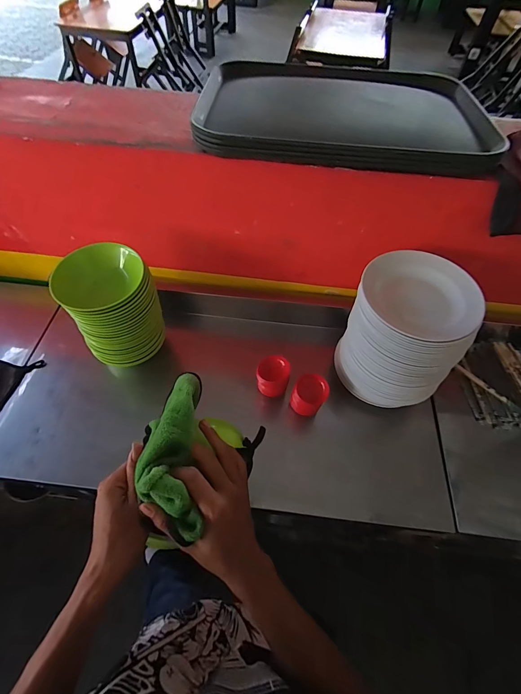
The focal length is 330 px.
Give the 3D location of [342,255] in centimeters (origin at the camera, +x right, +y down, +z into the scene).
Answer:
(18.5, -20.6, 73.6)

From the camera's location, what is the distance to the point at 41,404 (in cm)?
76.1

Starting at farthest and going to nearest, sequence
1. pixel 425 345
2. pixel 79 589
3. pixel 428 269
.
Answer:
1. pixel 428 269
2. pixel 425 345
3. pixel 79 589

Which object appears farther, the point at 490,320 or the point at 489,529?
the point at 490,320

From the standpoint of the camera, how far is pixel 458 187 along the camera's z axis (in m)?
0.609

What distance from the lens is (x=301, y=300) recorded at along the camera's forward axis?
0.889 metres

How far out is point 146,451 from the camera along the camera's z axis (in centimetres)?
35.0

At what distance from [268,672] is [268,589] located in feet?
0.273

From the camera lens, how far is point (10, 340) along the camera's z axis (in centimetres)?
87.5

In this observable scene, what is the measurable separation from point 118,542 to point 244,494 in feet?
0.448

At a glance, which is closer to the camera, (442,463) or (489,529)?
(489,529)

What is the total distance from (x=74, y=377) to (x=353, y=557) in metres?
1.246

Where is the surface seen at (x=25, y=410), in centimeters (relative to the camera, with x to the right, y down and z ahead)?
(-54.1, 14.7, 75.2)

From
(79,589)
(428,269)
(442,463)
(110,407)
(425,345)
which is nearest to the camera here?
(79,589)

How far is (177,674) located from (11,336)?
0.883 meters

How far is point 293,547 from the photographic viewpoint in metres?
1.395

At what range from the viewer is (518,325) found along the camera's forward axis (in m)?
0.906

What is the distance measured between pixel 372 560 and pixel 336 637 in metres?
0.308

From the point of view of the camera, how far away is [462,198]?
622 mm

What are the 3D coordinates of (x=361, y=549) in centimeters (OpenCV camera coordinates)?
(40.4, 80.7, 130.2)

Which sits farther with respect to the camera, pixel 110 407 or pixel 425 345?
pixel 110 407

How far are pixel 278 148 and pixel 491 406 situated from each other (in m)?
0.752

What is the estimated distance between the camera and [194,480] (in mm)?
336
